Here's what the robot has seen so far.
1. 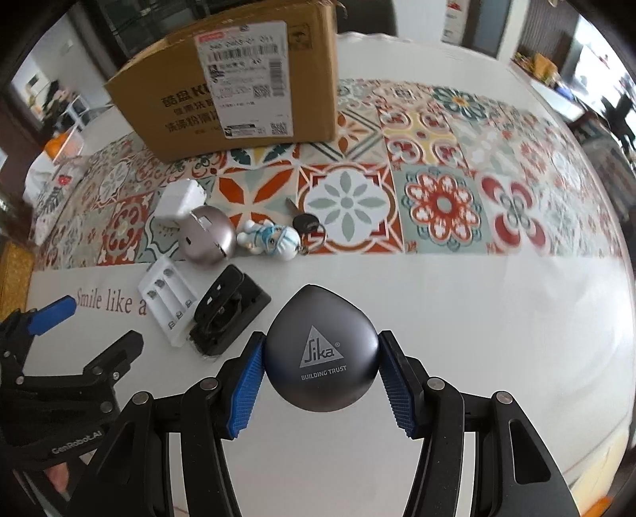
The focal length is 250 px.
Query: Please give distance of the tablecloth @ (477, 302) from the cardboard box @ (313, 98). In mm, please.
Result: 222
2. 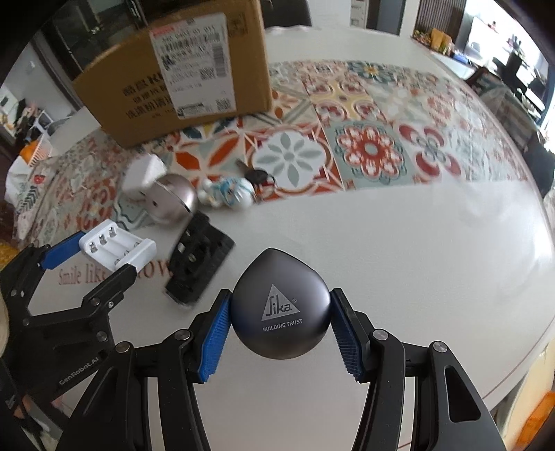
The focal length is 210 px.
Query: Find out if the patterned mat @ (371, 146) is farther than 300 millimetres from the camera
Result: no
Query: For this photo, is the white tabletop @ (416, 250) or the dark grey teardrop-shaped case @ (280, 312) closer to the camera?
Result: dark grey teardrop-shaped case
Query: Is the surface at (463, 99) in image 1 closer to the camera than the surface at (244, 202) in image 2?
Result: no
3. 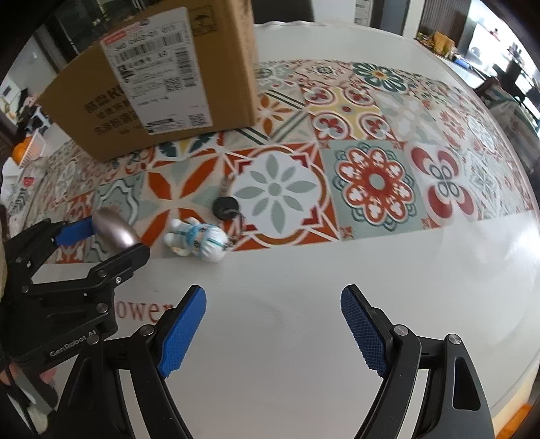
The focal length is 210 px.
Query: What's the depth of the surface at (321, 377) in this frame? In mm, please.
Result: 122
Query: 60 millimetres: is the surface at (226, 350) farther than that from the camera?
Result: yes
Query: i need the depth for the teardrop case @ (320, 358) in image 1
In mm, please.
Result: 97
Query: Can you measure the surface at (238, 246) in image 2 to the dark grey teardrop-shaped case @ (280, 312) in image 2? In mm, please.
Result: 95
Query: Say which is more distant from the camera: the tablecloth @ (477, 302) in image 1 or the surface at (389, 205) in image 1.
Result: surface at (389, 205) in image 1
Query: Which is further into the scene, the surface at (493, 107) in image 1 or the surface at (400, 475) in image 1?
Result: surface at (493, 107) in image 1
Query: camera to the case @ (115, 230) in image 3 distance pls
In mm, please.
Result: 124
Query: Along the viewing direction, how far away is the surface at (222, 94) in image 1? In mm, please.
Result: 162
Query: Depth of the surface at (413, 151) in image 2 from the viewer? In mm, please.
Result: 201
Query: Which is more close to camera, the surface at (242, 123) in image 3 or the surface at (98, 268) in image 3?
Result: surface at (98, 268) in image 3
